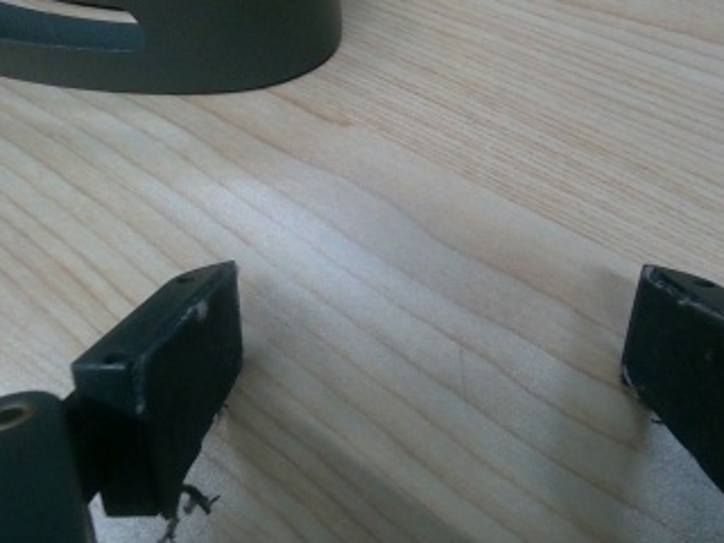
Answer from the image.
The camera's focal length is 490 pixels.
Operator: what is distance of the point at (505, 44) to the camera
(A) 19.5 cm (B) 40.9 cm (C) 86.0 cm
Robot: (A) 19.5 cm
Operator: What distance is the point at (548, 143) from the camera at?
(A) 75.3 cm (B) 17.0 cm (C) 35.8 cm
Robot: (B) 17.0 cm
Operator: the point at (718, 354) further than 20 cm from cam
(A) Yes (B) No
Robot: (B) No
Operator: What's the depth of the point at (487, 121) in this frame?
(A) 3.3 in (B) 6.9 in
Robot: (B) 6.9 in
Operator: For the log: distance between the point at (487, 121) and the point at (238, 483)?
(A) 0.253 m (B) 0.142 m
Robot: (B) 0.142 m
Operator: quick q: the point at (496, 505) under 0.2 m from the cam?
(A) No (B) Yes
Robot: (B) Yes
